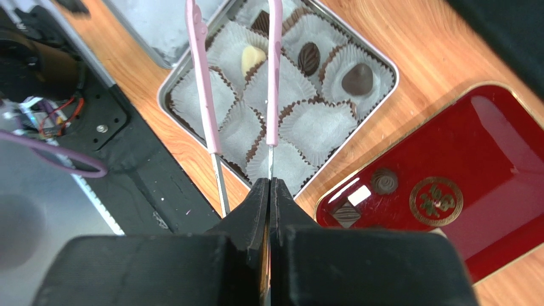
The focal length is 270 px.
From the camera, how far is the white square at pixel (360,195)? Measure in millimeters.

About 309 millimeters.

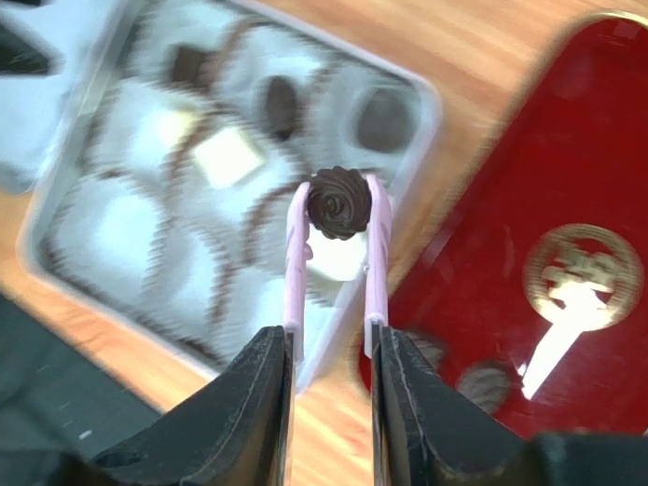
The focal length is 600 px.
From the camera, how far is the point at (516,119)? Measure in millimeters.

About 320 millimeters.

